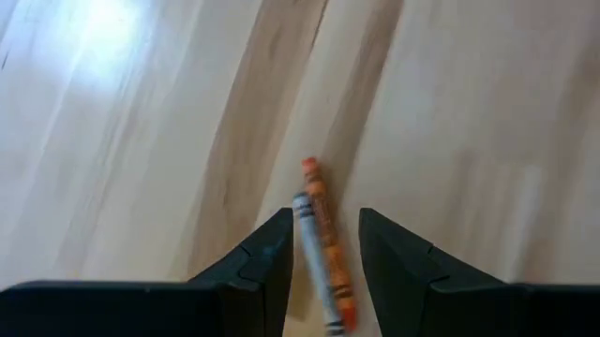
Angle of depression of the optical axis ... 74°
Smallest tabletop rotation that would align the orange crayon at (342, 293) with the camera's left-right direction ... 76°
